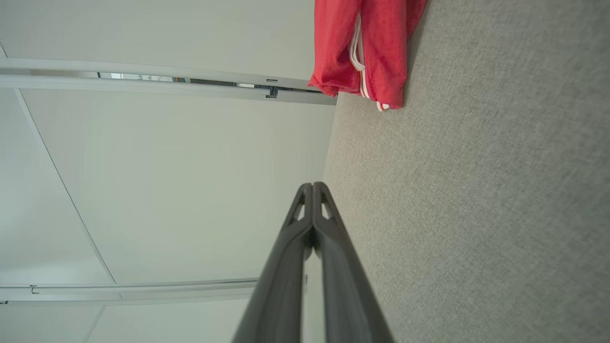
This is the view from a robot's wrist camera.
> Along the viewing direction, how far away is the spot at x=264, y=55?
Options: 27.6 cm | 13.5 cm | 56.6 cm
56.6 cm
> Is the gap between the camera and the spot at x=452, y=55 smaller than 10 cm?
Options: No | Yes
No
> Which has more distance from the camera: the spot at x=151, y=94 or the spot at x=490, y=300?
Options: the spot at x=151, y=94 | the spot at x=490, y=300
the spot at x=151, y=94
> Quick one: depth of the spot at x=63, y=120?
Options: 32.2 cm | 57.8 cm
57.8 cm
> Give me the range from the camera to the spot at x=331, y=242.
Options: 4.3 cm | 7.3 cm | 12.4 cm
7.3 cm
